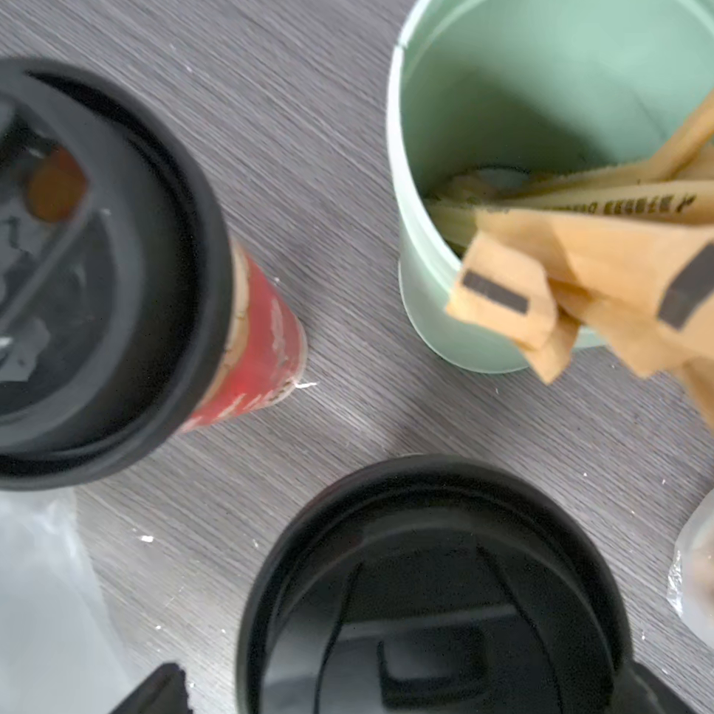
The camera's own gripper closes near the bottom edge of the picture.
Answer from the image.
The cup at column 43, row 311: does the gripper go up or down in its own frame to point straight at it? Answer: up
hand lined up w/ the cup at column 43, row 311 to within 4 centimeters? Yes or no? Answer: no
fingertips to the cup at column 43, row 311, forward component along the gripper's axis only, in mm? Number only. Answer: 34
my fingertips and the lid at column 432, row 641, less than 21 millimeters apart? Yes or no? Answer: yes
